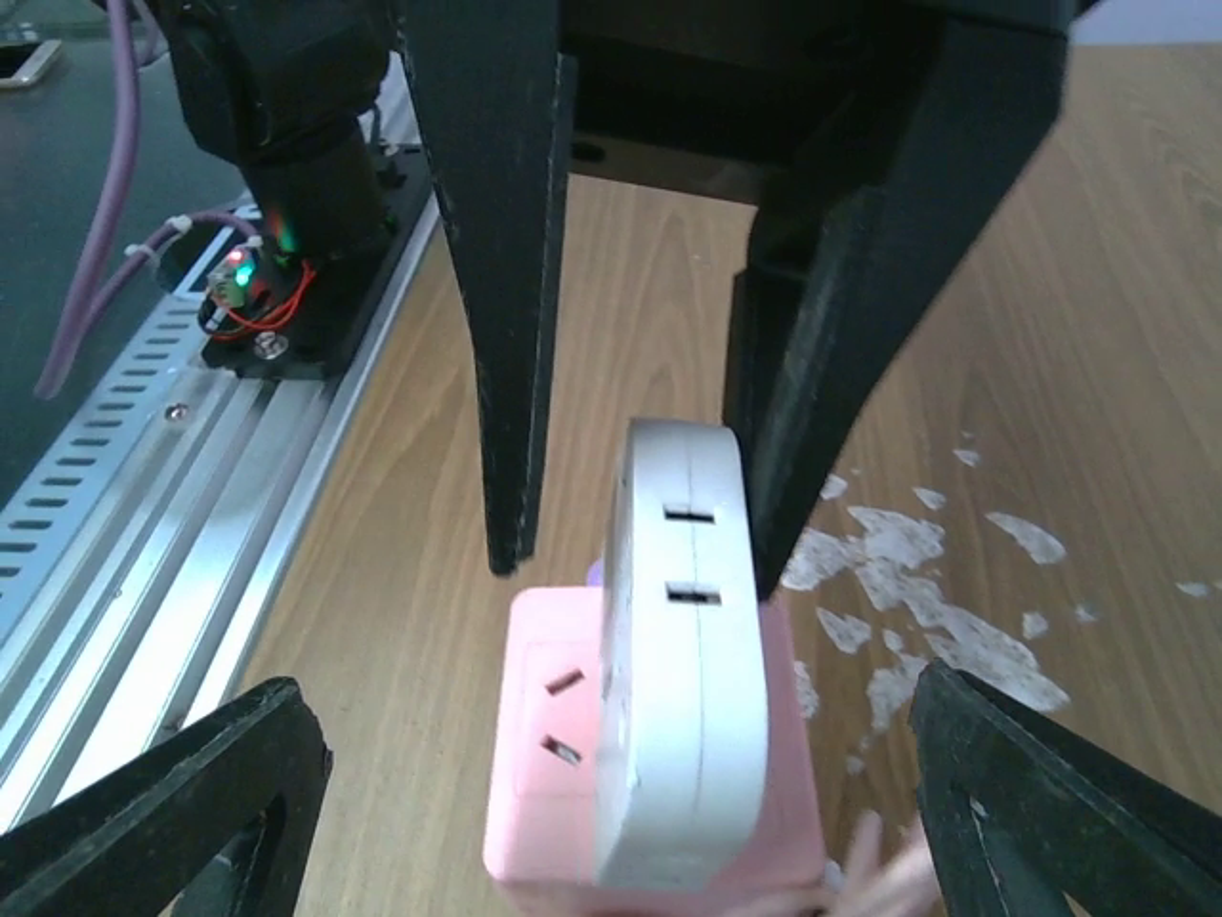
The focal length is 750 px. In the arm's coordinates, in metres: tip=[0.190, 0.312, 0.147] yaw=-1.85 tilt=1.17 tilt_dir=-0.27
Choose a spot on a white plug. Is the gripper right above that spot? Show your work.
White plug: at (680, 765)
Going straight down, the gripper lands at: (617, 718)
Error right in the picture ≈ 0.008 m
Error up in the picture ≈ -0.008 m
Picture right, in the arm's axes = (cos(yaw), sin(yaw)) = (cos(-1.85), sin(-1.85)) = (-0.276, -0.961)
Picture up, in the arm's axes = (-sin(yaw), cos(yaw)) = (0.961, -0.276)
Move = error right × picture right + error up × picture up = 0.008 × (-0.276, -0.961) + (-0.008) × (0.961, -0.276) = (-0.010, -0.005) m
Target = tip + move = (0.190, 0.312) + (-0.010, -0.005) = (0.180, 0.307) m
Length of the move = √((-0.010)² + (-0.005)²) = 0.011 m
Lined up (within 0.02 m)? 0.011 < 0.02, so yes
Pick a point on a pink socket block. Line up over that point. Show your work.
Pink socket block: at (541, 801)
Going straight down, the gripper lands at: (617, 718)
Error right in the picture ≈ -0.015 m
Error up in the picture ≈ 0.003 m
Picture right, in the arm's axes = (cos(yaw), sin(yaw)) = (cos(-1.85), sin(-1.85)) = (-0.276, -0.961)
Picture up, in the arm's axes = (-sin(yaw), cos(yaw)) = (0.961, -0.276)
Move = error right × picture right + error up × picture up = -0.015 × (-0.276, -0.961) + 0.003 × (0.961, -0.276) = (0.007, 0.014) m
Target = tip + move = (0.190, 0.312) + (0.007, 0.014) = (0.197, 0.326) m
Length of the move = √(0.007² + 0.014²) = 0.016 m
Already lined up (within 0.02 m)? 0.016 < 0.02, so yes
